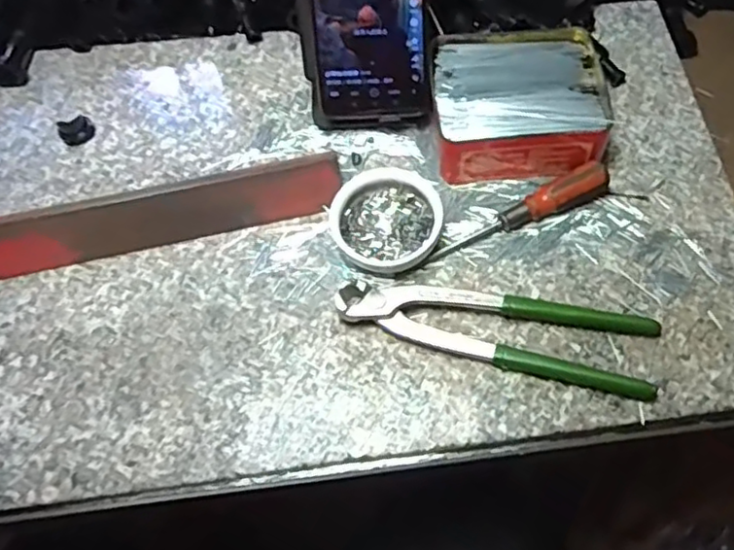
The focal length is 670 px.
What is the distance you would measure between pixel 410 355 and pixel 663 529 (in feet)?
2.046

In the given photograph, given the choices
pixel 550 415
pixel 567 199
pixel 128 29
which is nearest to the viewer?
pixel 550 415

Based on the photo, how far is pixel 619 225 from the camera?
0.446 meters

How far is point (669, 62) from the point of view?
1.674ft

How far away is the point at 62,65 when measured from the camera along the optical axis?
575mm

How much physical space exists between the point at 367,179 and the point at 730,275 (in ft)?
0.834

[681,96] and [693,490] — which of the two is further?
[693,490]

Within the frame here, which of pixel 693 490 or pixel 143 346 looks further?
pixel 693 490

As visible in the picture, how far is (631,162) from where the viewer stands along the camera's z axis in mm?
469

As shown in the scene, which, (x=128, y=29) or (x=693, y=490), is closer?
(x=128, y=29)

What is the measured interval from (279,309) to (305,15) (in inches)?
7.73

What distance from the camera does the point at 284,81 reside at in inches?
21.28

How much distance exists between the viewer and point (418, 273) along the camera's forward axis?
17.61 inches

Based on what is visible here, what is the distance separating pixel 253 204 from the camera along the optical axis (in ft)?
1.554

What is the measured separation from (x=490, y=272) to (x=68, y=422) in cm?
27.2

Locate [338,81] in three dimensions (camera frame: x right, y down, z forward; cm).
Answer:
(-1.8, -13.8, 47.2)

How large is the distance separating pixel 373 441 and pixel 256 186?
190 millimetres

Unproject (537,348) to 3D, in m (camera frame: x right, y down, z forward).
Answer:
(0.109, 0.046, 0.415)

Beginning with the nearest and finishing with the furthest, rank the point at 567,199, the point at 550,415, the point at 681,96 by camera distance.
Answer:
the point at 550,415, the point at 567,199, the point at 681,96

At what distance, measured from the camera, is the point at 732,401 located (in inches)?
15.14

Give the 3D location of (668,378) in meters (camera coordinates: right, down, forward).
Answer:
(0.187, 0.064, 0.396)

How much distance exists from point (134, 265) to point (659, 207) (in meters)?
0.364

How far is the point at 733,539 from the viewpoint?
778mm
